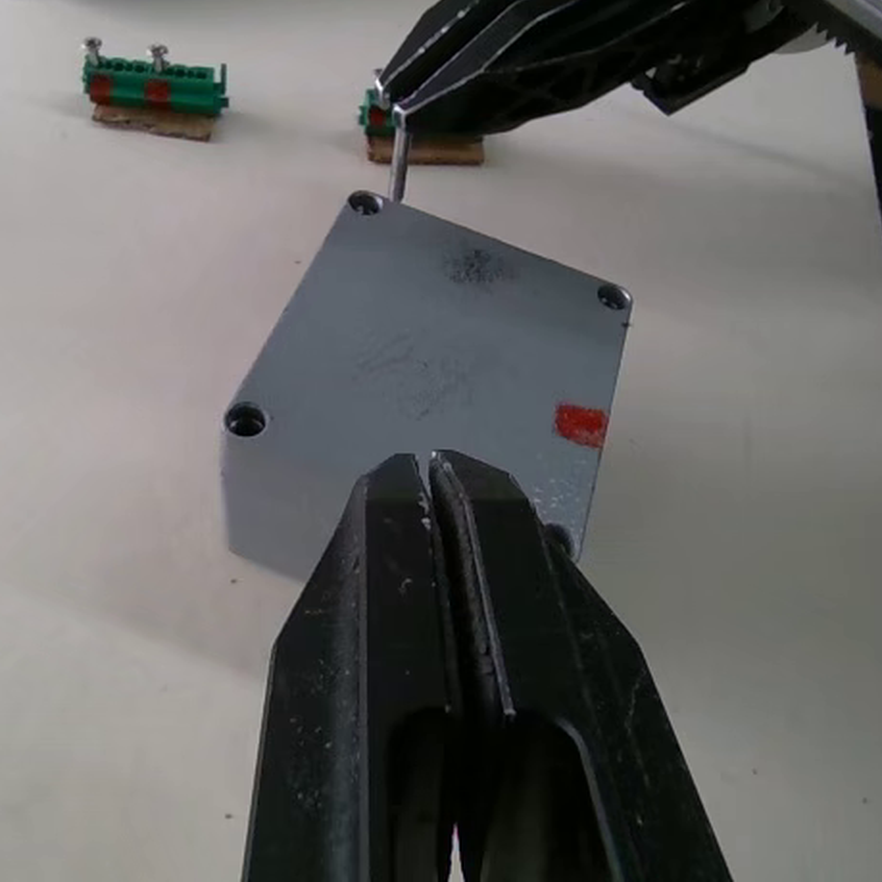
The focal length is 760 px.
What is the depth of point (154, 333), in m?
0.220
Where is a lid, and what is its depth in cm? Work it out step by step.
Pixel: (439, 373)
Opposite edges: (250, 371), (602, 443)
Size in pixels = sqrt((602 - 250)**2 + (443 - 371)**2) = 359 px
True size ~ 7.1 cm
Depth = focal length * true size / size in pixels = 760 * 7.1 / 359 = 15.0 cm
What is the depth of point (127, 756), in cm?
15.9
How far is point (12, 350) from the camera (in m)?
0.210
